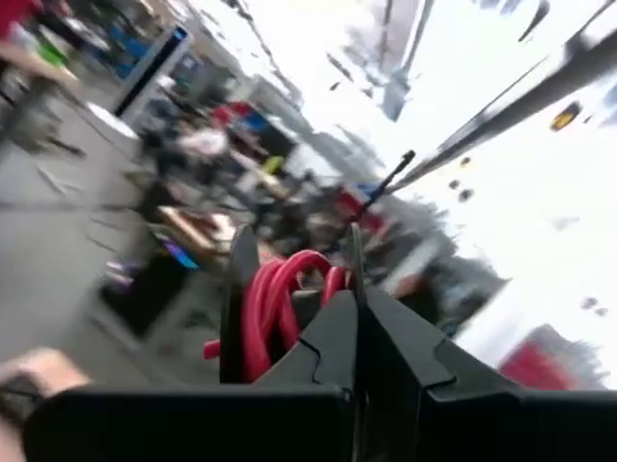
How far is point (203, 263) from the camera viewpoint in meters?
2.201

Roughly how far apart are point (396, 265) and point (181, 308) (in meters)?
2.761

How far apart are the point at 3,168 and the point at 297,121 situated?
3.012 m

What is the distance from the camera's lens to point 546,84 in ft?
6.359

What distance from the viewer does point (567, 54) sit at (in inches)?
66.04

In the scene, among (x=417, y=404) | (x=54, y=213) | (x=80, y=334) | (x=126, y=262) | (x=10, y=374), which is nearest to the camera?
(x=417, y=404)

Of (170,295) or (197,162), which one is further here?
(197,162)

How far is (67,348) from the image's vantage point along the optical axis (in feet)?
6.853

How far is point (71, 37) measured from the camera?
363.8 centimetres

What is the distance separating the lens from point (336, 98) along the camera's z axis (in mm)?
4930

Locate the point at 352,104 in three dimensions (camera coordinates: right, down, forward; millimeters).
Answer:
(523, -1491, 4903)

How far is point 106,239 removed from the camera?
3262 millimetres

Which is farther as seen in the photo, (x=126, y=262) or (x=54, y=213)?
(x=54, y=213)

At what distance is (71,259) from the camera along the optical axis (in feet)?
8.949

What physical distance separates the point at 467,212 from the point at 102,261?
3503mm

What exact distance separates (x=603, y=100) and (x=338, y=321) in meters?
2.896

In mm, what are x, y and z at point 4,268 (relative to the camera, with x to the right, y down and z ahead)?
(-1631, 204, 2234)
